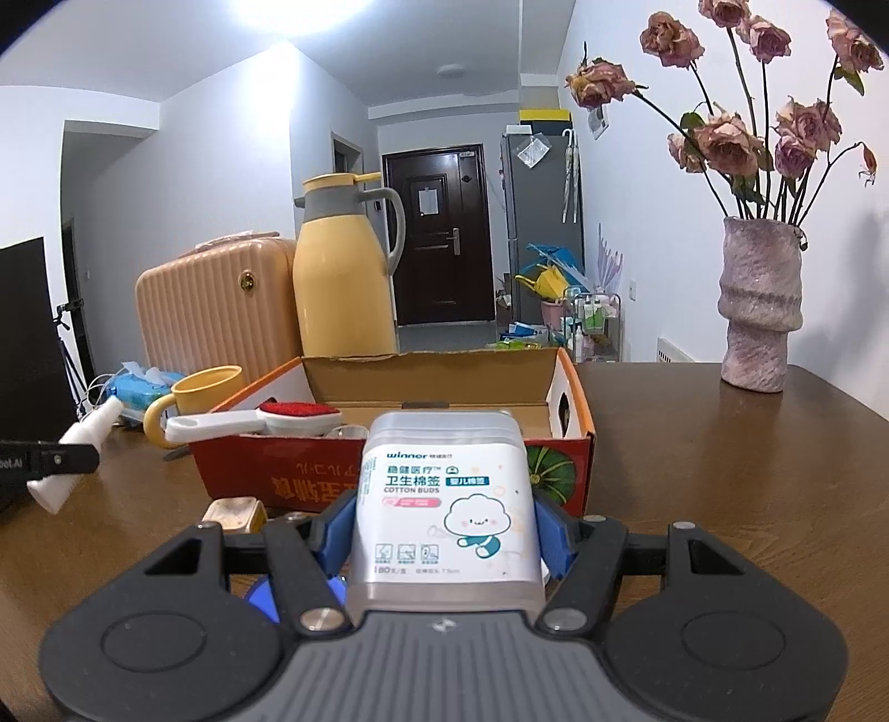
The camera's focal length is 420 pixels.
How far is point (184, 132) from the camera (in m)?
2.324
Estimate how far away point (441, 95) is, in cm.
368.0
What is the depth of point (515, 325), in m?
2.976
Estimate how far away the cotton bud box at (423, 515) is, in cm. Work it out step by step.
Physical size: about 5.4 cm
Edges: (356, 516), (534, 514)
Size in pixels = sqrt((534 - 356)^2 + (516 - 514)^2) = 178 px
Depth = focal length * physical size / size in pixels = 420 * 5.4 / 178 = 12.7 cm
